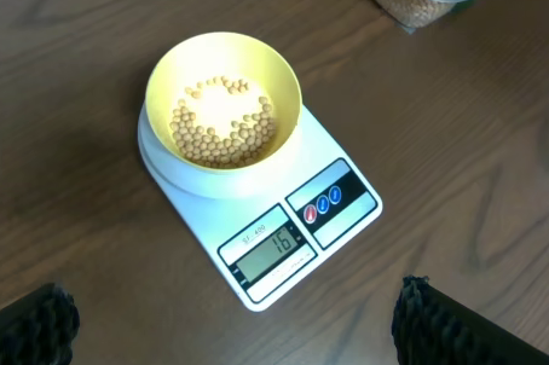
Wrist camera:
Query: Say the move that gets the fingers lined up with the bowl at [219, 53]. Give it in centimetres. Answer in JSON. Use signs: + is right and up.
Result: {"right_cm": -1.5, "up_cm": 1.4}
Query: I need the distance between the fingertips and the scale at [271, 233]. Give it in centimetres. Answer in JSON.
Result: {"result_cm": 23.9}
